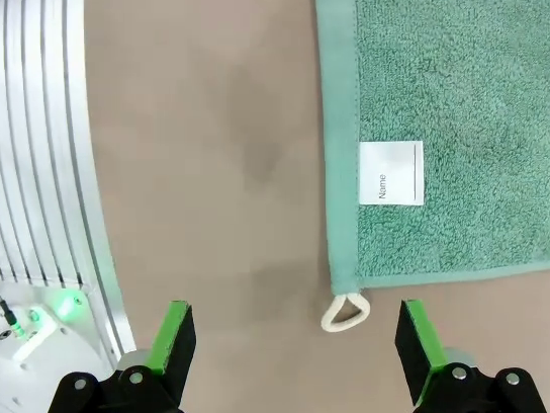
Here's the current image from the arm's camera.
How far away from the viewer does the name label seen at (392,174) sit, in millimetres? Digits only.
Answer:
178
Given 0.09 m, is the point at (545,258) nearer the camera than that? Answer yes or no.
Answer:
No.
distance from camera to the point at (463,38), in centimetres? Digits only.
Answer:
15.3
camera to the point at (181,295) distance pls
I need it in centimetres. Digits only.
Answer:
21.2
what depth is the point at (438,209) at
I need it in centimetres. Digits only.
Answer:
18.2
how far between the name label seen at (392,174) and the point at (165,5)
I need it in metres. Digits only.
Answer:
0.143
